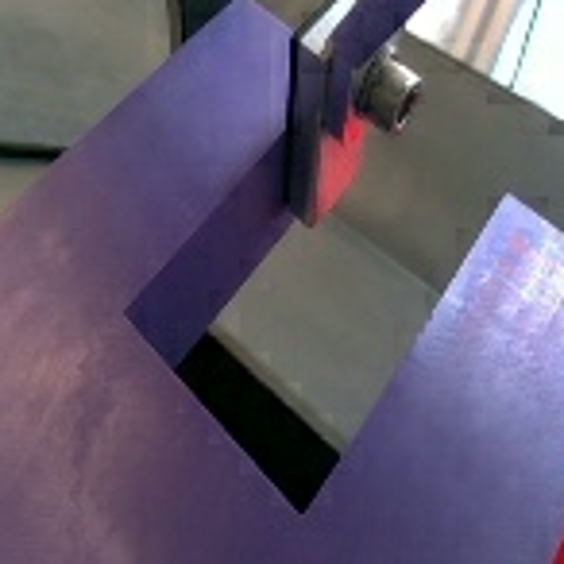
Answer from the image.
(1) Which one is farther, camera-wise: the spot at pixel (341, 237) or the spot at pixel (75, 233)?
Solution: spot at pixel (341, 237)
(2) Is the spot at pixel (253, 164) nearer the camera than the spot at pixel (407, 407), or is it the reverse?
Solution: spot at pixel (407, 407)
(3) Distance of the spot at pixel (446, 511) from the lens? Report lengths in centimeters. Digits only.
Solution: 14.1
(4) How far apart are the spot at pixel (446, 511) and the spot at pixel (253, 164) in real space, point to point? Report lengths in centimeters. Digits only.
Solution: 8.9
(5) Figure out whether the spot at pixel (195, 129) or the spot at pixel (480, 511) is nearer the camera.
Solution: spot at pixel (480, 511)
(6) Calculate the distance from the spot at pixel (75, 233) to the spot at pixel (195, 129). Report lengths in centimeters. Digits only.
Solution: 4.5
